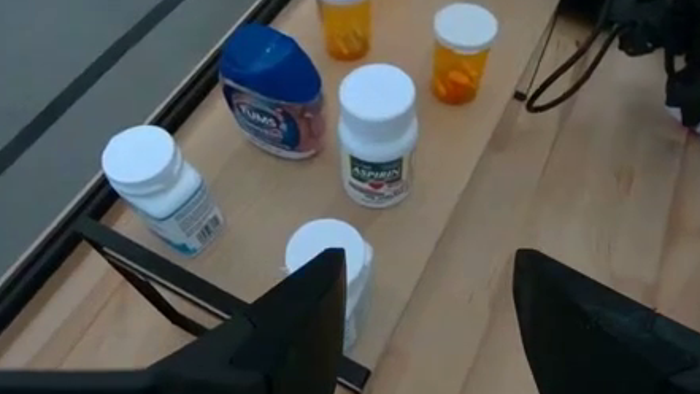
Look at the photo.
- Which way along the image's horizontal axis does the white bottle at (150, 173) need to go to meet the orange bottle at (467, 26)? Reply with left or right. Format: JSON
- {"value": "right"}
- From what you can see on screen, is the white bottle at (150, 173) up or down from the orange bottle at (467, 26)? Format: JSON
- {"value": "down"}
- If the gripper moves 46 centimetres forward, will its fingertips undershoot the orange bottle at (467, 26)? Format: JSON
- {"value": false}
